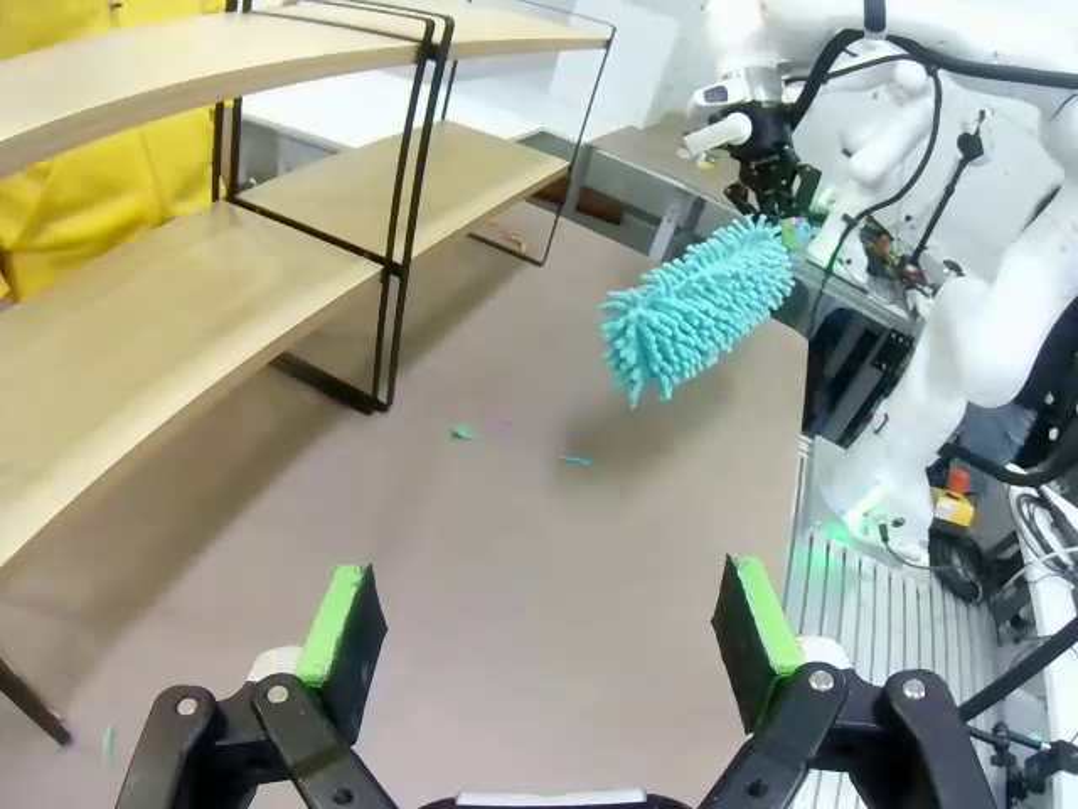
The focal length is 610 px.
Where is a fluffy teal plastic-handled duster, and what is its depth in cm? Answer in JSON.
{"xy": [667, 329], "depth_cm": 49.9}
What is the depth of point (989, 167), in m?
2.288
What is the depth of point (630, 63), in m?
1.945
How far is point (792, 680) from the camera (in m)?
0.091
